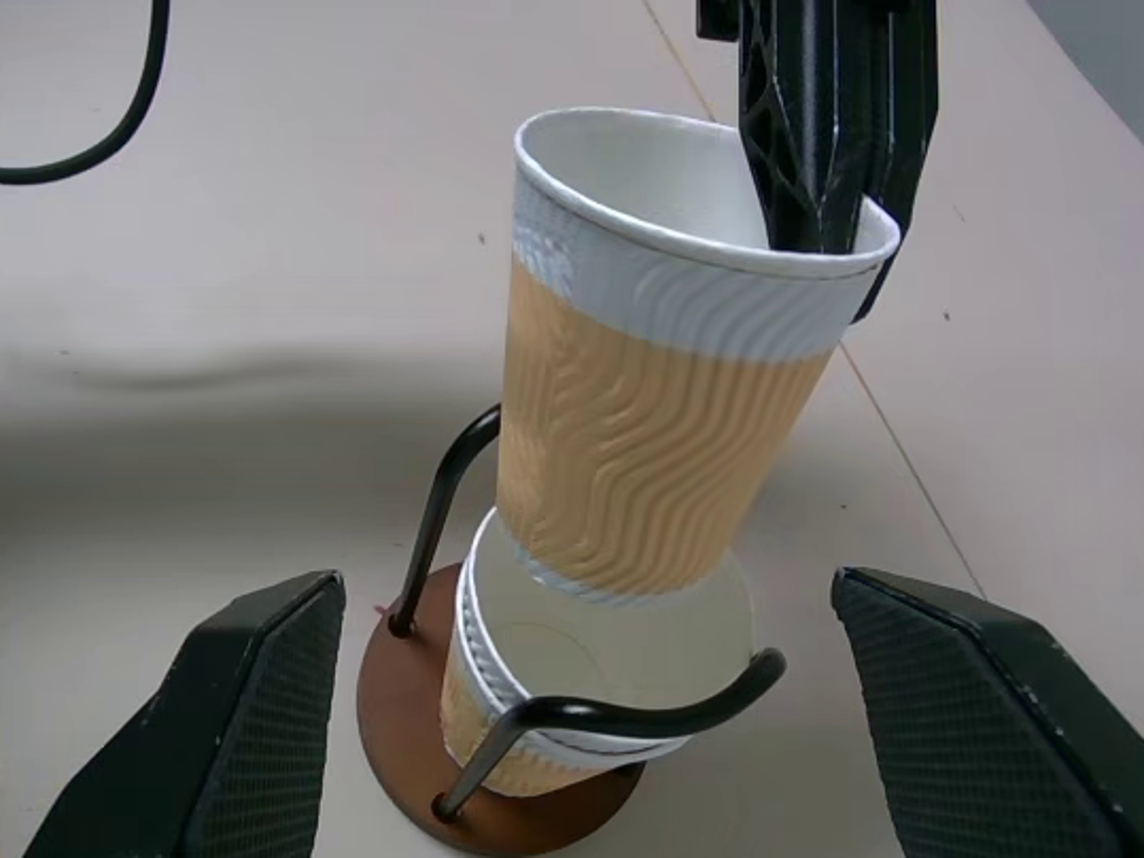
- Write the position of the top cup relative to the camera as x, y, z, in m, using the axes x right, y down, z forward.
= [0.028, -0.028, 0.138]
